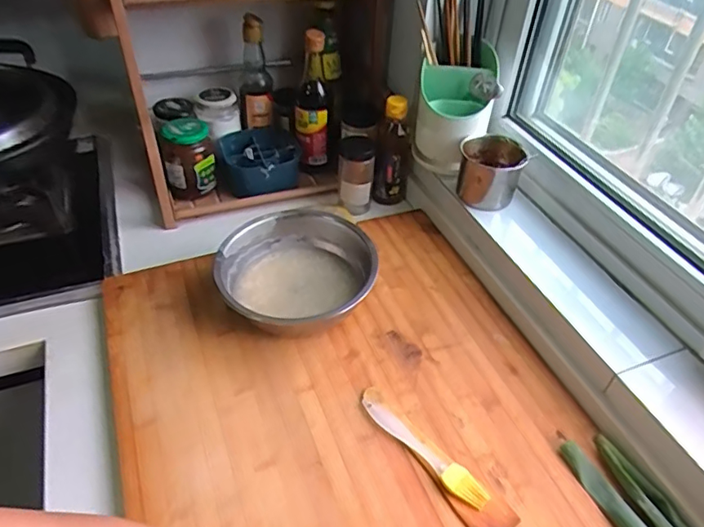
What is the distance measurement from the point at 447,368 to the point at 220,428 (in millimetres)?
271

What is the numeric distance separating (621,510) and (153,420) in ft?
1.576

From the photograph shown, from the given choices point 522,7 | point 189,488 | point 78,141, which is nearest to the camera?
point 189,488

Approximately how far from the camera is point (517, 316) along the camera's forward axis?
69.7 centimetres

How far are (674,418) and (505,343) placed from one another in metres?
0.212

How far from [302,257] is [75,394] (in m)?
0.324

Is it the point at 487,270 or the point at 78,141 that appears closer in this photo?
the point at 487,270

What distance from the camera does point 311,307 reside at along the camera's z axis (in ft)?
2.291

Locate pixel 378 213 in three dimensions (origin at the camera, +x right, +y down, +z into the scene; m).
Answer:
(0.044, -0.084, 0.899)

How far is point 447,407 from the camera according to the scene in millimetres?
606

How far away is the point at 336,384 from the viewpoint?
61.7cm

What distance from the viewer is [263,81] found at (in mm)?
881

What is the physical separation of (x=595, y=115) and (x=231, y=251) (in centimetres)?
63.2

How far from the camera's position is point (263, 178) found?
0.865 m

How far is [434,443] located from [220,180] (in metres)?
0.559

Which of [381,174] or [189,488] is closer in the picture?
[189,488]

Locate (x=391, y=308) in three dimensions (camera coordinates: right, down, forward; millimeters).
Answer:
(52, 60, 711)

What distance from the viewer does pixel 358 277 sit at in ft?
2.329

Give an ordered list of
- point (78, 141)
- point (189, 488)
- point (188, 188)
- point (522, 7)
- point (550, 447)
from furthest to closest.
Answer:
point (78, 141) > point (188, 188) > point (522, 7) > point (550, 447) > point (189, 488)

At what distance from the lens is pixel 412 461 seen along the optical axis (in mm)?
557

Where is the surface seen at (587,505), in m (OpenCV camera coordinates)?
(0.231, 0.238, 0.528)

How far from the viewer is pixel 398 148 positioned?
0.856 meters

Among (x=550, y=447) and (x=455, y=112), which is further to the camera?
(x=455, y=112)
